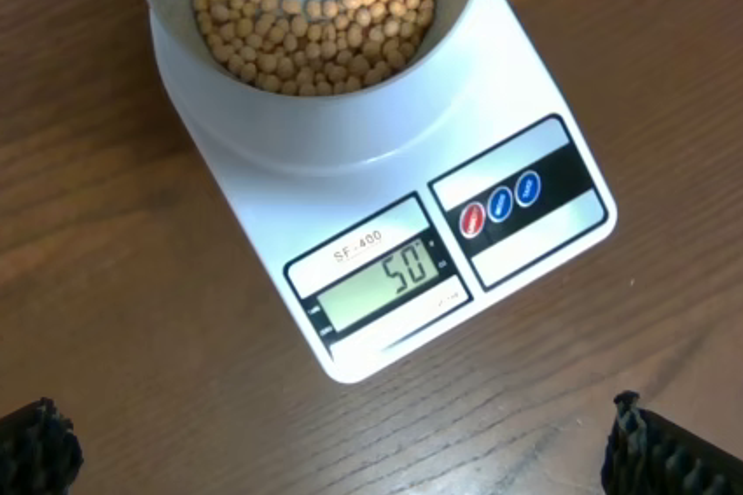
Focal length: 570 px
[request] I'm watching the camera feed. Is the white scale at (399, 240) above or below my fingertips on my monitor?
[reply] above
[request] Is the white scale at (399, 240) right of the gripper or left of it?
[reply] right
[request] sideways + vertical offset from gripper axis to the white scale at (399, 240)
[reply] 25 mm to the right, 37 mm down
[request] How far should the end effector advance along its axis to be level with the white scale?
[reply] ~153 mm
